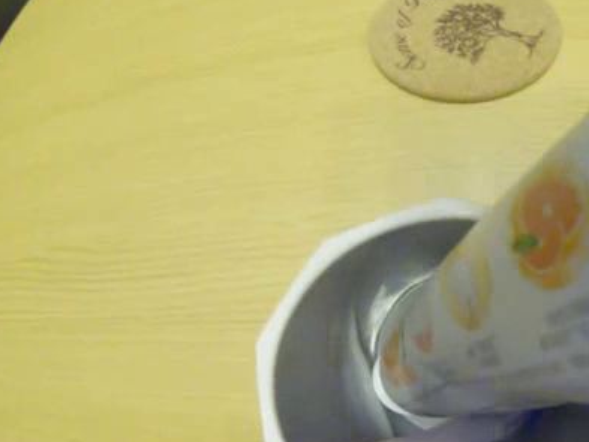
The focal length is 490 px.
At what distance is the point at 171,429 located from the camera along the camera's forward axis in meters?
0.20

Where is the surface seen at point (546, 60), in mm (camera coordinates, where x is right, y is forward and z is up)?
(101, 178, 84)

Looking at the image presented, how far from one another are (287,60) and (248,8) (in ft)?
0.19

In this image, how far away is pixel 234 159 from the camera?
0.22 m

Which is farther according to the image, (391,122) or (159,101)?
(159,101)

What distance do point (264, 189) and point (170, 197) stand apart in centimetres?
5.1

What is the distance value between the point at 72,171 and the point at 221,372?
6.28 inches

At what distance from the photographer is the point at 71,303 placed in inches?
9.36

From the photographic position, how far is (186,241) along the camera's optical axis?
0.22 meters

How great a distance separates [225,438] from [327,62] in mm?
193

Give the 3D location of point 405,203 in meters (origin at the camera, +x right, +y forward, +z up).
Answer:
(0.043, 0.183, 0.008)

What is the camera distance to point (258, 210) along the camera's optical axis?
20.5 centimetres

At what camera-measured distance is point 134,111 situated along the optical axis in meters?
0.25

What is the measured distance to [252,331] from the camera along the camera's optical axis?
19.4 cm

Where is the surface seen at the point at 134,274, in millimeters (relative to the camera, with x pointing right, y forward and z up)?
(-80, 224, -26)

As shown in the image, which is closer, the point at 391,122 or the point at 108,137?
the point at 391,122

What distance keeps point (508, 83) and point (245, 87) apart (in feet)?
0.40

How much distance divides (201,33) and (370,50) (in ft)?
0.34

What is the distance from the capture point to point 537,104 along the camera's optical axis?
17.5 centimetres

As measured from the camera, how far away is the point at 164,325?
21.1 cm

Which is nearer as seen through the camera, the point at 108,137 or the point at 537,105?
the point at 537,105
